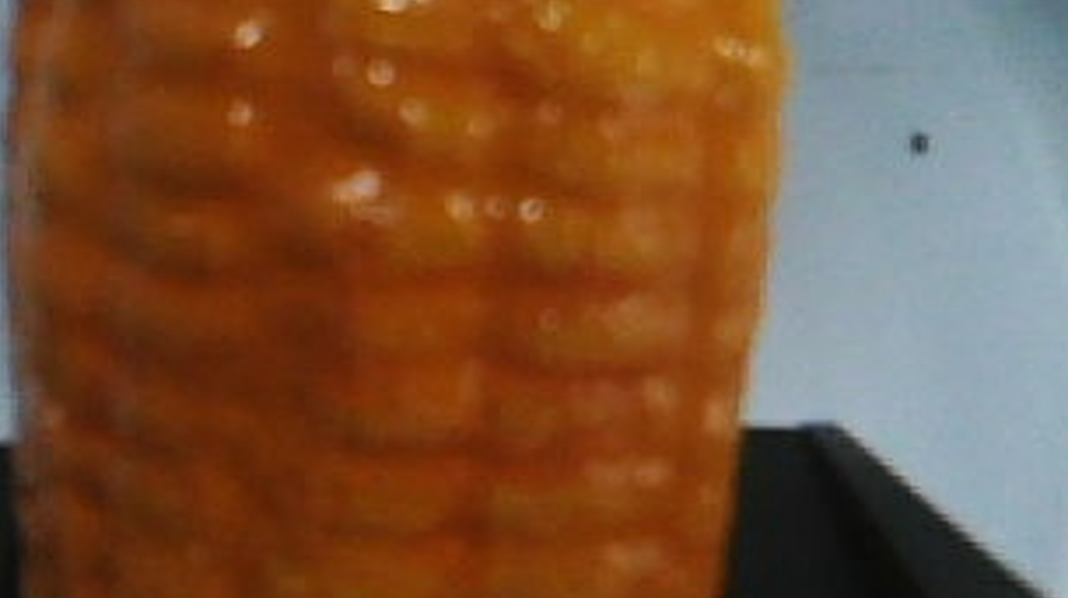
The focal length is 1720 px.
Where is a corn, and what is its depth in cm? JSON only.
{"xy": [397, 43], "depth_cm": 7.9}
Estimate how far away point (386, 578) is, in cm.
8.1
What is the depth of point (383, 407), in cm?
8.0
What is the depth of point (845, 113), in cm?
17.4
